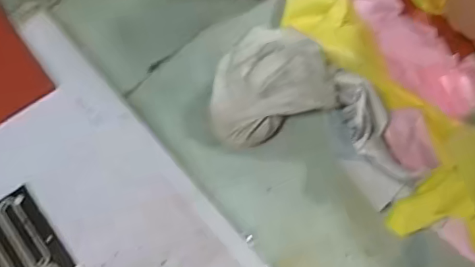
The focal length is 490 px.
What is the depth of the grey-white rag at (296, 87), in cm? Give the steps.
Edge pixels: (211, 90), (418, 177)
True size ≈ 16.8 cm
Size in pixels = √((418 - 211)² + (177 - 90)²) = 225 px
Distance from the camera = focal length × true size / size in pixels = 490 × 16.8 / 225 = 36.6 cm
